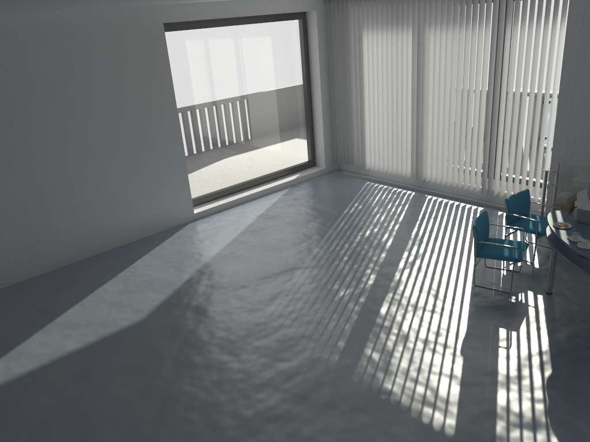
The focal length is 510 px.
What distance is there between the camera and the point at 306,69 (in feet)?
30.9

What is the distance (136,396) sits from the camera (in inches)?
173

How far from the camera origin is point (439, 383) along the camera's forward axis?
4258mm

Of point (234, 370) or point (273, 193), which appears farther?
point (273, 193)

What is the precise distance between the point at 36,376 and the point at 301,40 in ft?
22.9

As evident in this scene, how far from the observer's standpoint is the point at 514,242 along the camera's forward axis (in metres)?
5.67

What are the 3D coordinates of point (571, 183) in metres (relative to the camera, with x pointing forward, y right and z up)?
(6.52, 3.52, 0.48)

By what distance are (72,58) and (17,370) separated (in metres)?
3.81

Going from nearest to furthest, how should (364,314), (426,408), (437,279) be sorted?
(426,408), (364,314), (437,279)

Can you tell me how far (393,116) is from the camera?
8687 mm

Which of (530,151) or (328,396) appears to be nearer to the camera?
(328,396)

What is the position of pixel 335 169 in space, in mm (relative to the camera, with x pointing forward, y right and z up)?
(10205, 811, 1030)

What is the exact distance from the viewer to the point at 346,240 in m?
7.03

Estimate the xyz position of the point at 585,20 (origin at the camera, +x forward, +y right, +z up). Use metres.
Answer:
(6.09, 3.45, 2.39)

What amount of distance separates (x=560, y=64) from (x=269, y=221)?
4.52m

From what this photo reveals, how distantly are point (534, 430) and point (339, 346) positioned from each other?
176 cm

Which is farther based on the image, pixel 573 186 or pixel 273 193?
pixel 273 193

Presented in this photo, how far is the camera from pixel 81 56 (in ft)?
21.3

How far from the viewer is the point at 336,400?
164 inches

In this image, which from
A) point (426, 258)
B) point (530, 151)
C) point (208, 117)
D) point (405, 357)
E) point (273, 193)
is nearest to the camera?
point (405, 357)

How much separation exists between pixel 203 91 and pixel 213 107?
1.03 ft

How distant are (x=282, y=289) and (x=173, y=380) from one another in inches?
69.4

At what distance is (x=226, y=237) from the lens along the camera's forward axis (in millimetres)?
7438
